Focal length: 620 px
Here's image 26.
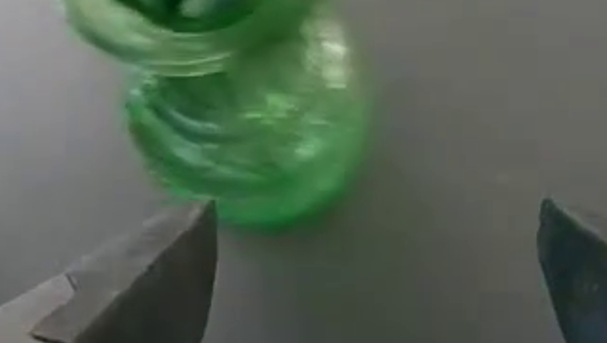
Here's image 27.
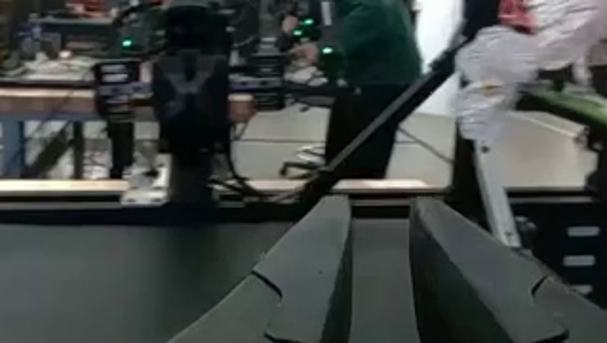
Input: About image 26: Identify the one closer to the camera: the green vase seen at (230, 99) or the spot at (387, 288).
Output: The green vase seen at (230, 99).
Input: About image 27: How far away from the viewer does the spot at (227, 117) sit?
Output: Around 23.2 inches.
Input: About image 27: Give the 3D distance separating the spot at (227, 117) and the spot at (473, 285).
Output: Around 20.8 inches.
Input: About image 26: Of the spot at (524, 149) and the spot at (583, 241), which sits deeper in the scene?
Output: The spot at (524, 149).
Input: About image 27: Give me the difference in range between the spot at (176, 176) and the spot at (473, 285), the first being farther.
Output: Around 27.4 inches.
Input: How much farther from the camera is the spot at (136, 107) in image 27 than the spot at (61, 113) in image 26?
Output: 14.6 inches.
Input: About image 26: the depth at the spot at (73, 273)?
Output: Around 3.0 inches.
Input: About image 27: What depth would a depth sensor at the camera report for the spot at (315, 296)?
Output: Around 2.8 inches.
